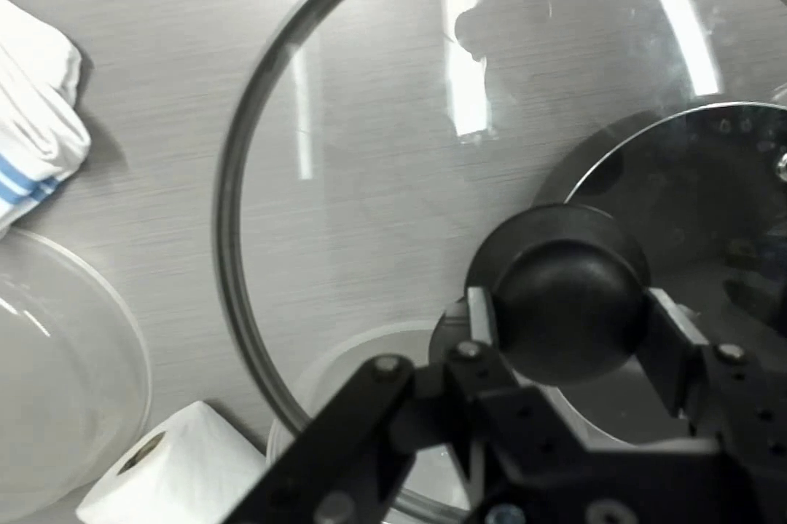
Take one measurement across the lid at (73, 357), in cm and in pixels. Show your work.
Actual span ≈ 20.6 cm
Opposite edges: (73, 255), (73, 488)
Span in the image = 488 − 255 = 233 px
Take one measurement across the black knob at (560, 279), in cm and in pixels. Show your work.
Actual span ≈ 5.2 cm
Opposite edges: (524, 212), (609, 370)
Span in the image = √((609 − 524)² + (370 − 212)²) = 179 px
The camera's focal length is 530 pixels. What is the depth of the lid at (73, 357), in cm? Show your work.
Distance from the camera = focal length × actual span / span in the image = 530 × 20.6 / 233 = 46.9 cm
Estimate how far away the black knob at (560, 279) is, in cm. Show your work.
Distance from the camera = focal length × actual span / span in the image = 530 × 5.2 / 179 = 15.4 cm
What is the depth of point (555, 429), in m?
0.094
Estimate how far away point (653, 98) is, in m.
0.417
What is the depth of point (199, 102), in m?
0.408
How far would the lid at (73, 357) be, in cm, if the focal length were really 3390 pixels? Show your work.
Distance from the camera = focal length × actual span / span in the image = 3390 × 20.6 / 233 = 299.7 cm
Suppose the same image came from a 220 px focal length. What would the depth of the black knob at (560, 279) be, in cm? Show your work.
Distance from the camera = focal length × actual span / span in the image = 220 × 5.2 / 179 = 6.4 cm
